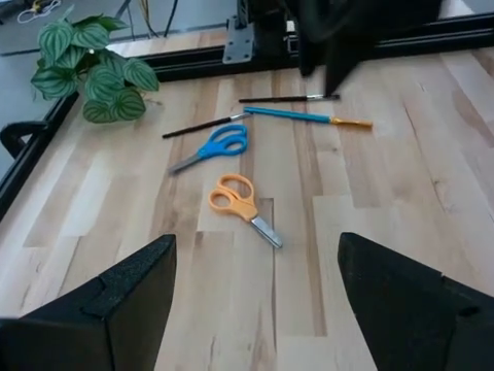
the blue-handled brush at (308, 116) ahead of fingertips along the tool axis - 375mm
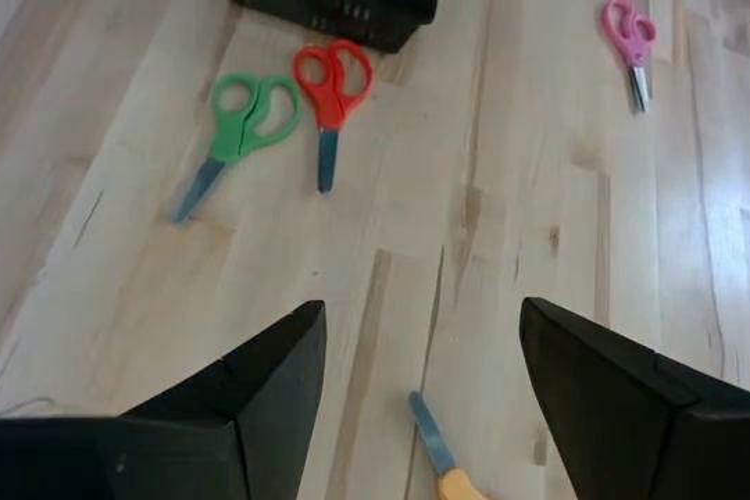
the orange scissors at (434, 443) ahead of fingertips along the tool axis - 107mm
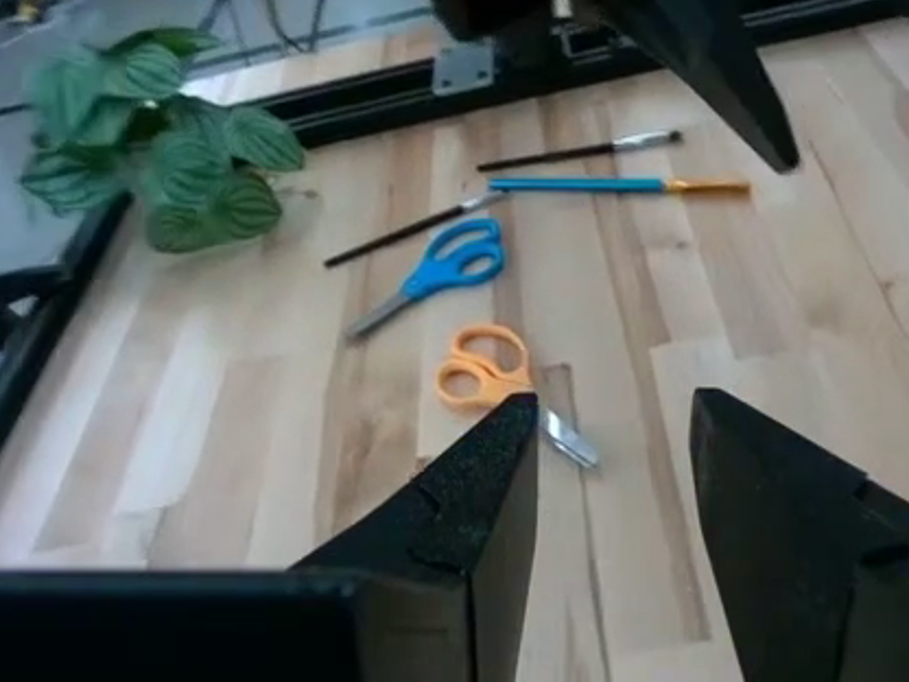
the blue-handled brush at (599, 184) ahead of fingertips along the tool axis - 388mm
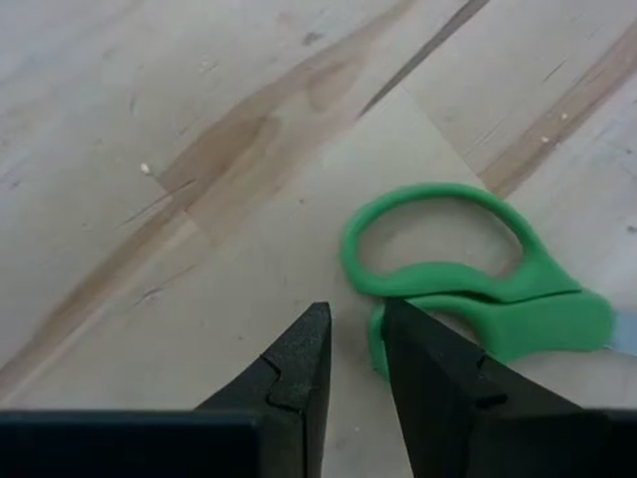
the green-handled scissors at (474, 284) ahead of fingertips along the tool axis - 6mm
